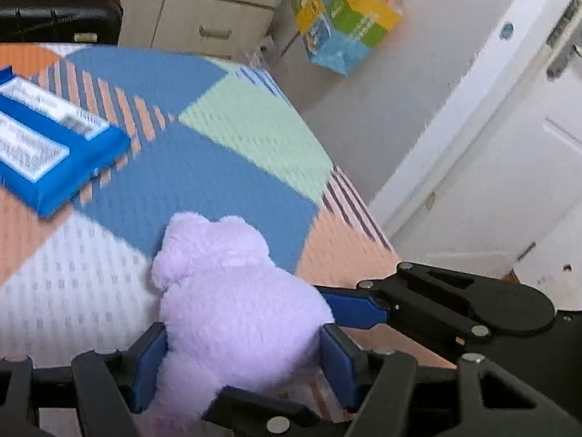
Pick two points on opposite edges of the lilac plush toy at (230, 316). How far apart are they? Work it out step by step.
Physical size ≈ 6.3 cm
Edge pixels: (161, 319), (331, 314)
Apparent size = √((331 − 161)² + (319 − 314)²) = 170 px
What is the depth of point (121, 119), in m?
0.278
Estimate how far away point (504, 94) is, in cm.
65.2
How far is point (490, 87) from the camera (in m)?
0.634
